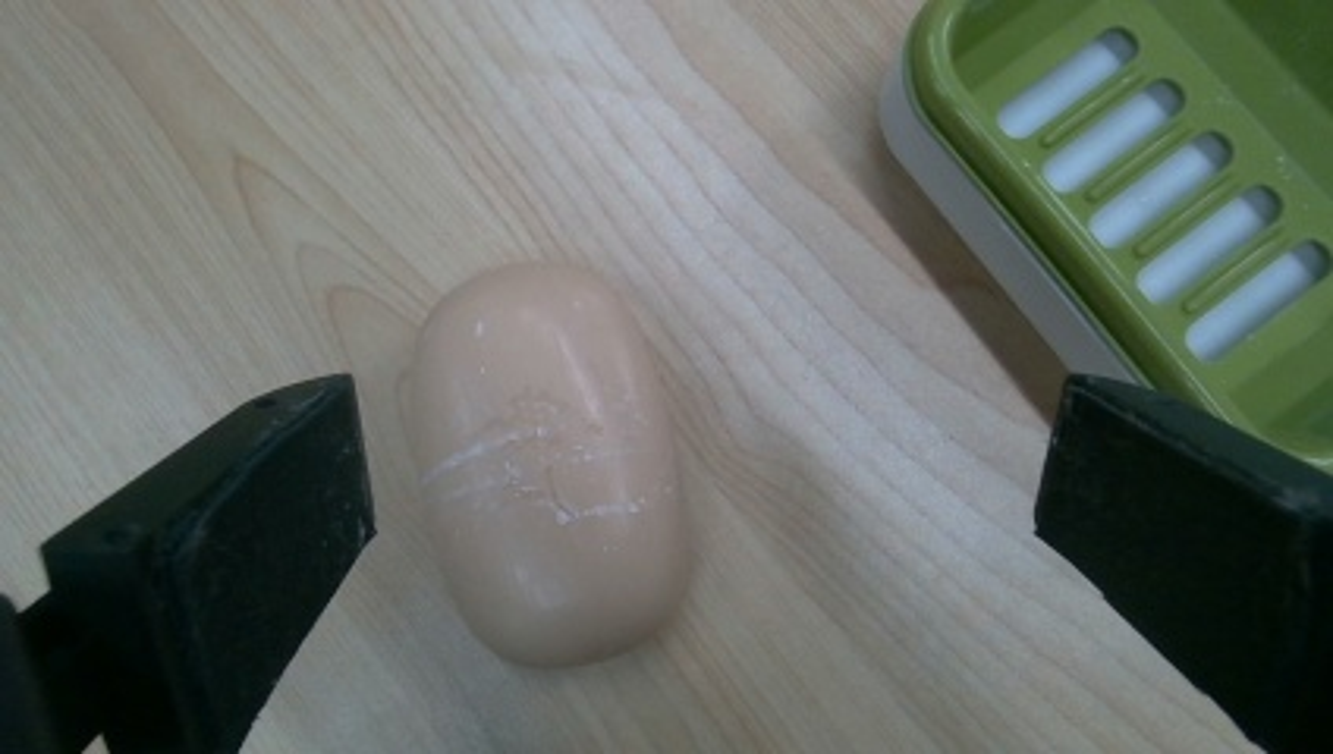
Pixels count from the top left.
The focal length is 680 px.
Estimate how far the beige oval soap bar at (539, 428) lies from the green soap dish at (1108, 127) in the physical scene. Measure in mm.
They're about 158 mm apart.
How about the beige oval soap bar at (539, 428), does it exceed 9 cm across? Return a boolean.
False
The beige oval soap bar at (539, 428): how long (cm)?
About 8.7 cm.
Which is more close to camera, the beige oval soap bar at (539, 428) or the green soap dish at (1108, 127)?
Looks like the beige oval soap bar.
